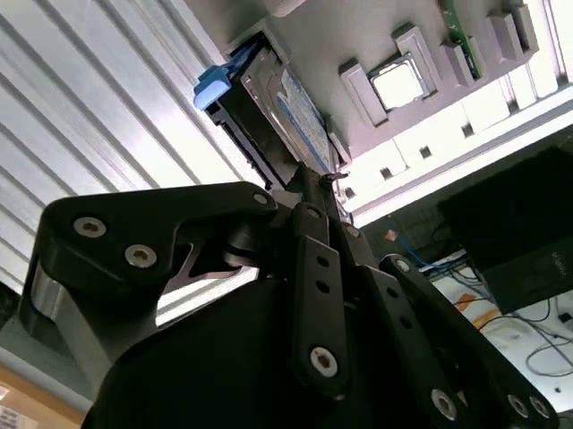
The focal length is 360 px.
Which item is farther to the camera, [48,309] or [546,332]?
[546,332]

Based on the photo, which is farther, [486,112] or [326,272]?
[486,112]

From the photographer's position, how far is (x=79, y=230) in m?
0.072

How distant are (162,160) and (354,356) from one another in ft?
0.997

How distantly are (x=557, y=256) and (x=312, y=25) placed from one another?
99.1 centimetres

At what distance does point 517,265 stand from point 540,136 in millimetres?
775

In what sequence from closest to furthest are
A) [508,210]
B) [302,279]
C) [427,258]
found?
[302,279] < [508,210] < [427,258]

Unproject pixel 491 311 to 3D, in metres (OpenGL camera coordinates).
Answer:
(0.813, -0.392, -1.388)

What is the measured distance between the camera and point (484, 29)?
263mm

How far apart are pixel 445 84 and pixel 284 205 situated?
0.749 ft

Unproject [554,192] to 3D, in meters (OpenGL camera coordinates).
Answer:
(0.782, 0.058, -1.017)

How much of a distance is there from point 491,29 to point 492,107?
0.218ft

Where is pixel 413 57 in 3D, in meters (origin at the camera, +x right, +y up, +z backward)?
(0.097, 0.118, -0.267)

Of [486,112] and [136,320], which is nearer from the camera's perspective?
[136,320]

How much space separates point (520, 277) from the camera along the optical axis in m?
0.966

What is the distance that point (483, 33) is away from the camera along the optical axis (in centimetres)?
26.4

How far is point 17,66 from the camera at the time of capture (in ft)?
0.970

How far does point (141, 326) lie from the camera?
0.239 ft

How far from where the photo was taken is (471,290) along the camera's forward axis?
1331 millimetres

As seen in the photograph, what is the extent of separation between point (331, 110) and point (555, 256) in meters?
0.940

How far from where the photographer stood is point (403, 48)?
26.5 cm

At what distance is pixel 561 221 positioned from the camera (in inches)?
36.73

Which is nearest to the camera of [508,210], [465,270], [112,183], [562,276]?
[112,183]
